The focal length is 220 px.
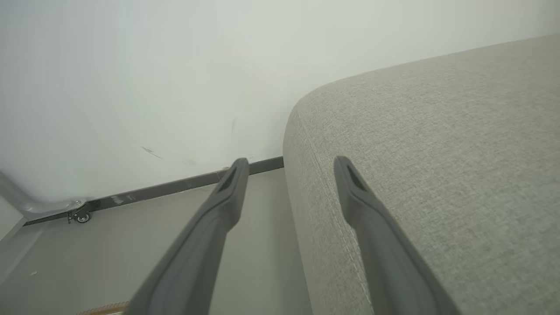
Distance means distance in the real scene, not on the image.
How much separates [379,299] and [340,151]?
169 mm

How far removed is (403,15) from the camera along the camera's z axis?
1.676 feet

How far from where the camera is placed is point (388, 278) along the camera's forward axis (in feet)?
0.199

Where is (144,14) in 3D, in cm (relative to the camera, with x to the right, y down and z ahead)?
(-30.2, -35.5, 46.5)

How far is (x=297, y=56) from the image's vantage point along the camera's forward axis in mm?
552

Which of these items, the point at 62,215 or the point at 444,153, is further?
the point at 62,215

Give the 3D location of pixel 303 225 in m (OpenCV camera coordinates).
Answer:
(0.026, 0.057, 0.243)

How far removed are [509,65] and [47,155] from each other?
107.0 cm

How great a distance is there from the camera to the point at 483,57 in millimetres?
277

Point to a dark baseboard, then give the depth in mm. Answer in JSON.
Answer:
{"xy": [174, 187], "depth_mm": 771}

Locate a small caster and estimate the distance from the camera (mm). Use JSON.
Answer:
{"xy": [81, 217], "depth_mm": 729}

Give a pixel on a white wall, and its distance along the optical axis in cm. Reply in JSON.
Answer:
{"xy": [131, 66], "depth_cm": 52.8}

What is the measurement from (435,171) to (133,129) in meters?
0.733

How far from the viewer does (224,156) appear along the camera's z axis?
72.3cm

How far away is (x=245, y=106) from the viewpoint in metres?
0.625

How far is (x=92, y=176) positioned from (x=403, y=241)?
922mm

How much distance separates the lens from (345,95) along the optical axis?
0.948ft

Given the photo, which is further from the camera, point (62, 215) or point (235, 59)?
point (62, 215)

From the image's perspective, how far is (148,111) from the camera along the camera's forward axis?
1.973 ft

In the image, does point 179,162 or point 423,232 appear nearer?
point 423,232

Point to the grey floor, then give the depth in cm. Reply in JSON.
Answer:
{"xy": [131, 253], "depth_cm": 61.4}
